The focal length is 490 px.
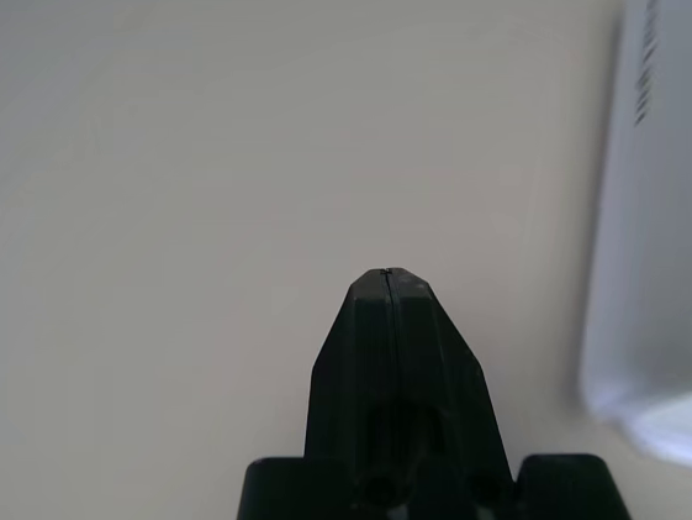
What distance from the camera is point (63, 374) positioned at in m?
0.245

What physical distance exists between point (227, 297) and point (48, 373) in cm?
10.7

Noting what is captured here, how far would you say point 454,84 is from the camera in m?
0.251

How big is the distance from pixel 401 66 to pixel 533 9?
0.075 meters

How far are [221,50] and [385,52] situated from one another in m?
0.133

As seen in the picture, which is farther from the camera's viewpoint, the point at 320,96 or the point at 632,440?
the point at 320,96

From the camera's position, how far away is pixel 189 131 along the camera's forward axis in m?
0.312

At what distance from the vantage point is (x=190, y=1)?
1.324ft

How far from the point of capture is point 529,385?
166 mm

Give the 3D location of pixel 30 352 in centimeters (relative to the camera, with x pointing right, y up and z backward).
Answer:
(-17.2, -5.0, -26.2)

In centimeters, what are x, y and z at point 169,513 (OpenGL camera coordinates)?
(-7.0, -10.0, -18.8)

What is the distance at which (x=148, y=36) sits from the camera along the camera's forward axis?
1.311 ft

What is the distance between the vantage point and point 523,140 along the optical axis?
0.219 metres

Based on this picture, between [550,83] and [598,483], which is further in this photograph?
[550,83]

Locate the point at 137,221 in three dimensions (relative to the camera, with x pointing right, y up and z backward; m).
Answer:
(-0.122, 0.022, -0.285)

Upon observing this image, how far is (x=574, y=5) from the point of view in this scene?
0.824 feet

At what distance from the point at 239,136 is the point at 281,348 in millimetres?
144

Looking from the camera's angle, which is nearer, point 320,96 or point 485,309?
point 485,309

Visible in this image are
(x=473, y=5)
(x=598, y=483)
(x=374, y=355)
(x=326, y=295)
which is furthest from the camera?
(x=473, y=5)

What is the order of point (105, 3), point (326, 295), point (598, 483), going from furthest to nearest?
point (105, 3) → point (326, 295) → point (598, 483)

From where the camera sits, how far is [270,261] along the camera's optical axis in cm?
23.5

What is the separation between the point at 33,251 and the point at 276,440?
222mm

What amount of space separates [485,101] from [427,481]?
0.214 metres
